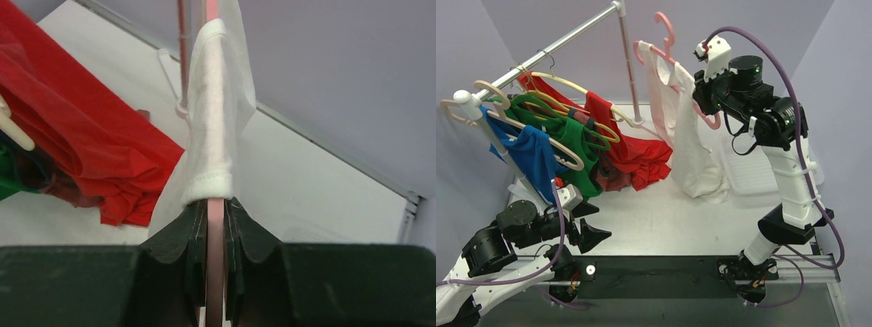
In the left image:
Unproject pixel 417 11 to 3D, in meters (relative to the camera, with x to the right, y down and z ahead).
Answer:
(0.315, -0.238, 0.418)

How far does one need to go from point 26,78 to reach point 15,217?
38.7 centimetres

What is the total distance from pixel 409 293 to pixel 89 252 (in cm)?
3.7

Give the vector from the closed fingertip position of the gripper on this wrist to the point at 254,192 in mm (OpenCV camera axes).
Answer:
(96, 54, 503)

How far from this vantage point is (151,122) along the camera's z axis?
675mm

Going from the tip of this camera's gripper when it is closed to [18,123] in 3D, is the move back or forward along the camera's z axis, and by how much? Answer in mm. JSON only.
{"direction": "forward", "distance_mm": 179}

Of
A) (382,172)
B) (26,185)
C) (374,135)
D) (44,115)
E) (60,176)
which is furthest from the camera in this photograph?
(382,172)

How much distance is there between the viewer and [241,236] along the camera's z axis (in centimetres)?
8.5

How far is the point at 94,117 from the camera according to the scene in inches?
21.20

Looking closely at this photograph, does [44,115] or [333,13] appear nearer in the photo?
[44,115]

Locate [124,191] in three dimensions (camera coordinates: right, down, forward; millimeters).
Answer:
(-181, 56, 529)

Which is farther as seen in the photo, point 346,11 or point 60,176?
point 60,176

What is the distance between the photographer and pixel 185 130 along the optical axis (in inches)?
26.86

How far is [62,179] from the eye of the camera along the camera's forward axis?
21.28 inches

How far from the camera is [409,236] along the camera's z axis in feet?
2.285

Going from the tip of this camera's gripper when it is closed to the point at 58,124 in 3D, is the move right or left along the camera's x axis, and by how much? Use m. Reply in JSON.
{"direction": "left", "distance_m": 0.202}

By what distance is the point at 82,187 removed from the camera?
0.484m

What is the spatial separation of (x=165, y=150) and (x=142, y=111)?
0.477 feet

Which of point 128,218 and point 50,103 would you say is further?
point 128,218

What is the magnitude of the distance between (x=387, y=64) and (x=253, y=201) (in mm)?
391

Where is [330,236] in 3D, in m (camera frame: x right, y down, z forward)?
(0.275, 0.179, 0.642)

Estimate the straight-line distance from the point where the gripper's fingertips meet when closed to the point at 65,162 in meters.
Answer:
0.369

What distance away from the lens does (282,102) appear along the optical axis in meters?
0.720

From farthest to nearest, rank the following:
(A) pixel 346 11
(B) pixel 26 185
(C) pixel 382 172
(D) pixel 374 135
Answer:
(C) pixel 382 172 → (D) pixel 374 135 → (A) pixel 346 11 → (B) pixel 26 185

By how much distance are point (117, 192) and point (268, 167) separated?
369mm

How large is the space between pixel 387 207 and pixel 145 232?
614 mm

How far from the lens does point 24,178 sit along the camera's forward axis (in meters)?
0.432
